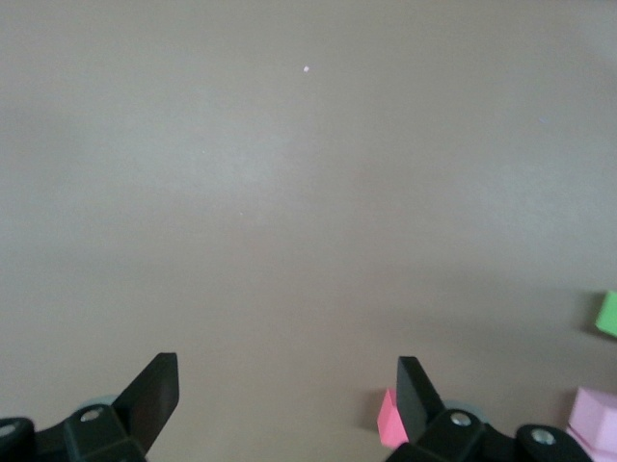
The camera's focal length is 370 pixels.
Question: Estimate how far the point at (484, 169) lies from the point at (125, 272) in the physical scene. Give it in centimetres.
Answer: 60.1

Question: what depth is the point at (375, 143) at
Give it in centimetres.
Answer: 57.7

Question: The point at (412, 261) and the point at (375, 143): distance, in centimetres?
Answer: 19.2

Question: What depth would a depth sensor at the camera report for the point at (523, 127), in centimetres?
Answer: 55.8

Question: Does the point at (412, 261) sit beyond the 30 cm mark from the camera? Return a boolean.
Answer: true

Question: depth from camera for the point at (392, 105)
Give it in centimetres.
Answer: 57.1

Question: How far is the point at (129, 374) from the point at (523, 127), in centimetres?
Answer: 75.3

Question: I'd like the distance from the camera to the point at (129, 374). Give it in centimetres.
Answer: 63.8

